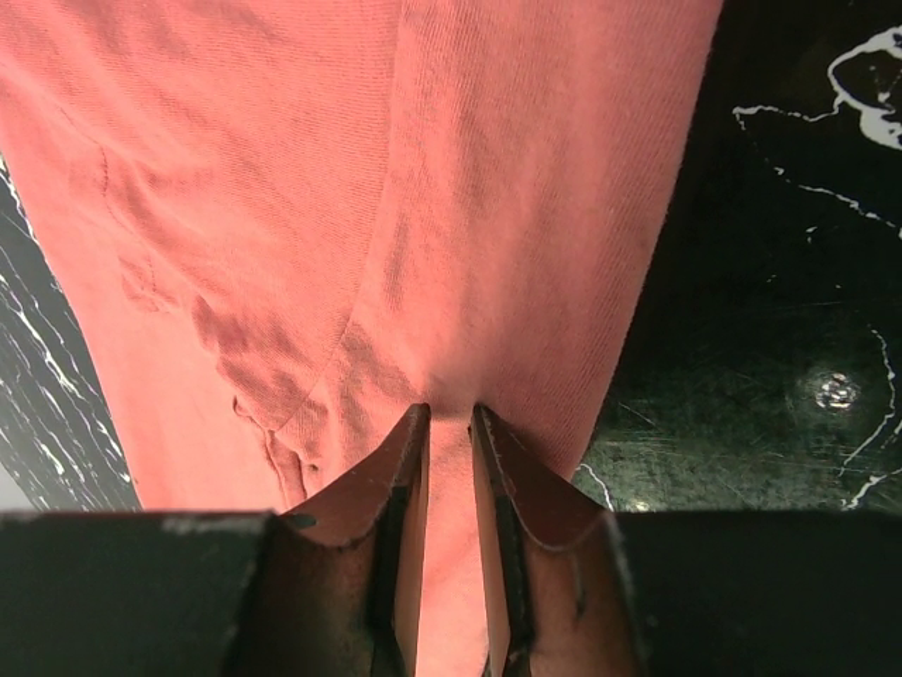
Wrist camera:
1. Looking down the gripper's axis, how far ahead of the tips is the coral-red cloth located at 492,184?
0.014 m
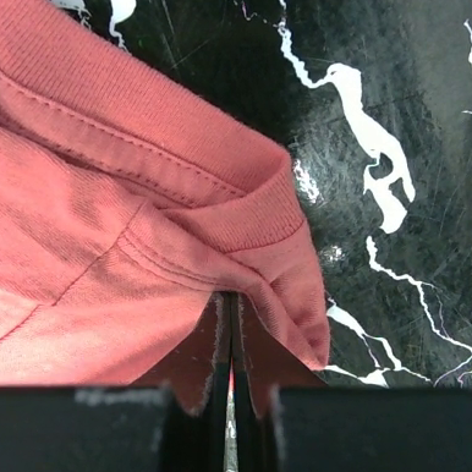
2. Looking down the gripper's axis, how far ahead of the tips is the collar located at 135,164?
0.010 m
